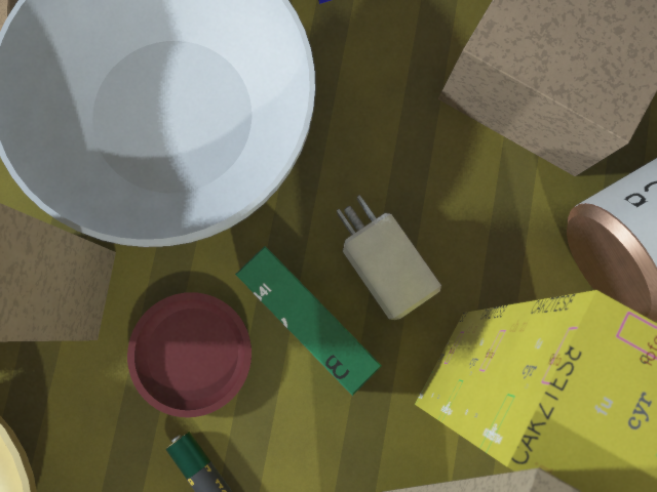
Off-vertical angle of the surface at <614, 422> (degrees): 90
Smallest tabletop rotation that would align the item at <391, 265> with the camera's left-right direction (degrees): 56
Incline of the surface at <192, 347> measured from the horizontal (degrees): 0
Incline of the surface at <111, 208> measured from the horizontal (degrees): 40
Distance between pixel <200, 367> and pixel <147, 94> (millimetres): 150
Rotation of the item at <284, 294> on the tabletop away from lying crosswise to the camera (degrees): 46
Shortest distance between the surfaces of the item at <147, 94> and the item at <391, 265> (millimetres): 31
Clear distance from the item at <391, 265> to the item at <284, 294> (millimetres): 21
